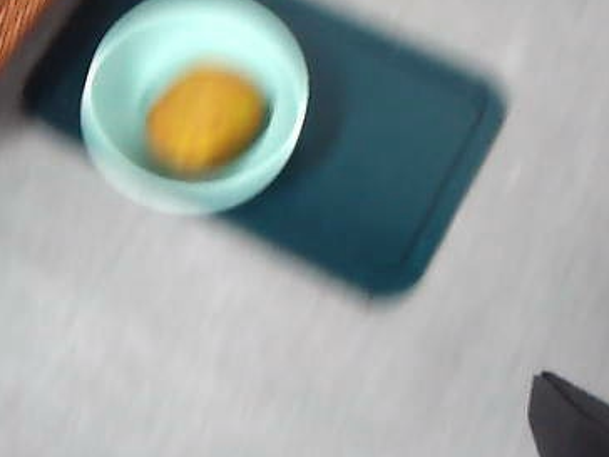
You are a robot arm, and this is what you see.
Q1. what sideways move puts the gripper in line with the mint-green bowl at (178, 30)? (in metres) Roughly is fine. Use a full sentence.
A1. In the left-right direction, the mint-green bowl at (178, 30) is displaced from the claw by 0.04 metres left.

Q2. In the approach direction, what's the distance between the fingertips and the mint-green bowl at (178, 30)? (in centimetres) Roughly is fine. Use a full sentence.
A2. Along the gripper's pointing direction, the mint-green bowl at (178, 30) lies ahead of the fingertips by 34 centimetres.

